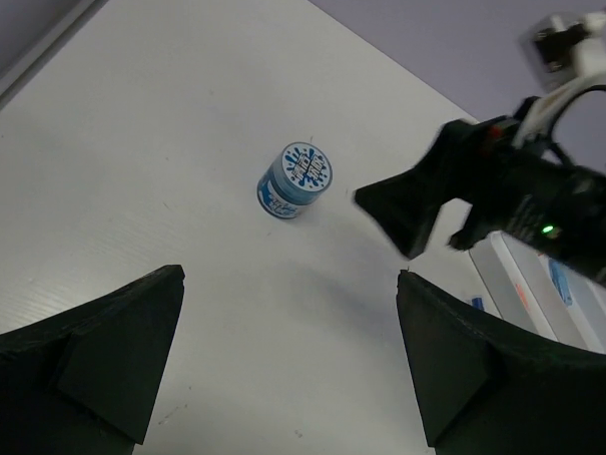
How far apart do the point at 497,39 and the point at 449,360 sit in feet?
2.20

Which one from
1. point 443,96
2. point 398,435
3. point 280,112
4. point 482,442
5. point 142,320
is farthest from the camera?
point 443,96

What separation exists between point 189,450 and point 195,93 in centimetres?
38.5

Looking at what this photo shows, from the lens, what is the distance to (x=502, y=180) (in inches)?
9.69

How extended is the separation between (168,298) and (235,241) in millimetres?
297

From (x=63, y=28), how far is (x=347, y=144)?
0.37 metres

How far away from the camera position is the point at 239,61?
0.53 metres

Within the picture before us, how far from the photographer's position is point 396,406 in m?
0.44

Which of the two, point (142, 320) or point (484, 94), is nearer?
point (142, 320)

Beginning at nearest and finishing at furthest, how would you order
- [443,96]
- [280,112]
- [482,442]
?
[482,442] → [280,112] → [443,96]

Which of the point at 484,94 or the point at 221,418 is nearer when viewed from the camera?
the point at 221,418

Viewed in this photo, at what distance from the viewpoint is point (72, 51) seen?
0.43 metres

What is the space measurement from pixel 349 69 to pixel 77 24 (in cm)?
37.6

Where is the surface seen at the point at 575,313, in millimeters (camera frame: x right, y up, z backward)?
(460, -145, -655)

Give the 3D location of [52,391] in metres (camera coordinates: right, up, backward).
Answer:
(-0.048, -0.031, -0.074)

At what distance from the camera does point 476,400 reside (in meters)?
0.08

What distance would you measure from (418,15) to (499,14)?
0.12 metres

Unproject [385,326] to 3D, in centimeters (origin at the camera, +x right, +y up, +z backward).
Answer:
(10.0, -12.0, -47.7)

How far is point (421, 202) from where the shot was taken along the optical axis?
0.846 feet

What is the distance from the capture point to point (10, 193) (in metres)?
0.35

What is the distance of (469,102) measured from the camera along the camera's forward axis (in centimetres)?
71.9

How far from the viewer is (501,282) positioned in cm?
56.2

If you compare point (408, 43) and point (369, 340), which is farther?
point (408, 43)
